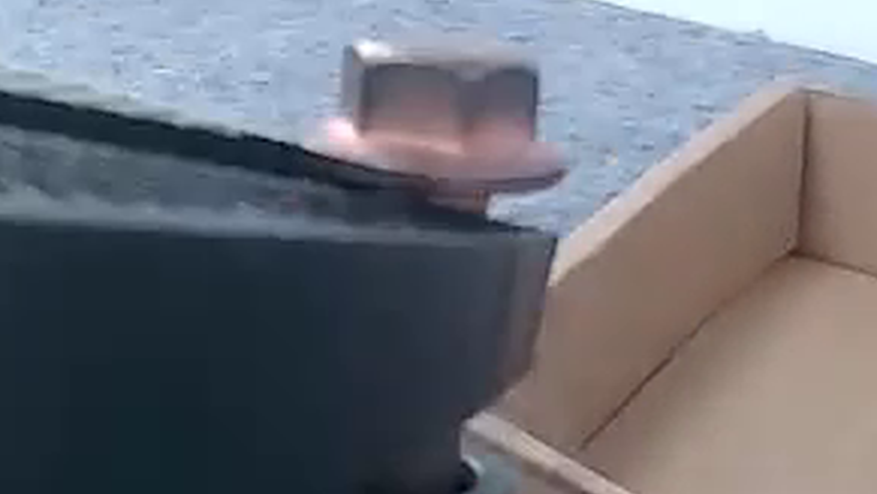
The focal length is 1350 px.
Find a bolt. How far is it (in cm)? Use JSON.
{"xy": [438, 112], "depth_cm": 11.8}
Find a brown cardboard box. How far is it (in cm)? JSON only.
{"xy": [782, 332], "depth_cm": 33.0}
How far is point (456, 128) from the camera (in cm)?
11.8
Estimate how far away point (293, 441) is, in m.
0.090
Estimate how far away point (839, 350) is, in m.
0.324
